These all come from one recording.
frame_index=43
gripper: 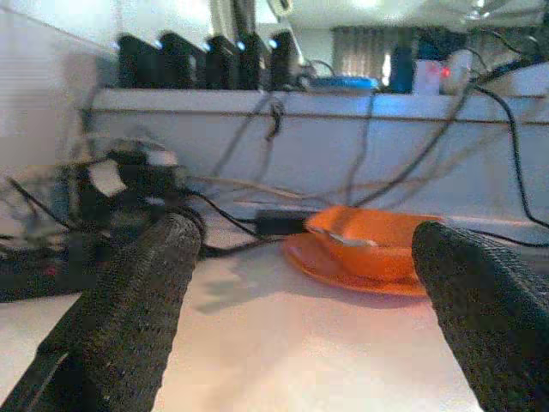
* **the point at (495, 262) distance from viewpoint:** 7.0 cm
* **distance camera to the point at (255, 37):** 62.9 cm
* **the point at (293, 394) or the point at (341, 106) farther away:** the point at (341, 106)
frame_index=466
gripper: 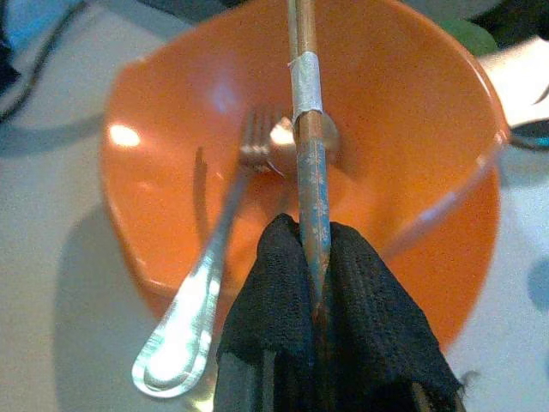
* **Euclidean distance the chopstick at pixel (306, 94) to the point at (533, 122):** 17.4 cm
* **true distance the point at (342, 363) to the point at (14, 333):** 23.5 cm
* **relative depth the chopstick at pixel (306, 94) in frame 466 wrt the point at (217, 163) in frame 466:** -10.2 cm
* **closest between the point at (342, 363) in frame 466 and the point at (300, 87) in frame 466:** the point at (342, 363) in frame 466
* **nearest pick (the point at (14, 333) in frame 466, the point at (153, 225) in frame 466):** the point at (153, 225) in frame 466
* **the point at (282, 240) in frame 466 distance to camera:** 8.3 cm
